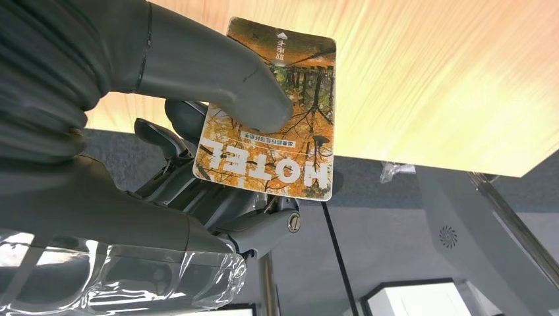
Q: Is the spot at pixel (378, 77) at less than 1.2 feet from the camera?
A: Yes
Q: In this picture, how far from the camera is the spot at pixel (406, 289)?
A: Approx. 9.6 feet
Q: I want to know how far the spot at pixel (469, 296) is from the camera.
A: Approx. 9.9 feet
